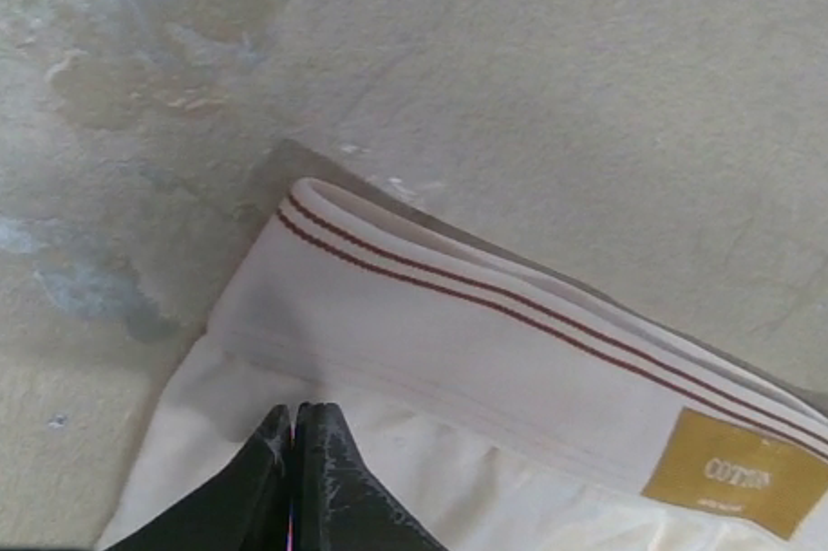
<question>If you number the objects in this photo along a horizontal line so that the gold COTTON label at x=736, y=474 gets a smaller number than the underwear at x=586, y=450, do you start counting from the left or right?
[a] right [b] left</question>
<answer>a</answer>
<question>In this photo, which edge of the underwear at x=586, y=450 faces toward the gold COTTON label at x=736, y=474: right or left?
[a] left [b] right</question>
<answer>b</answer>
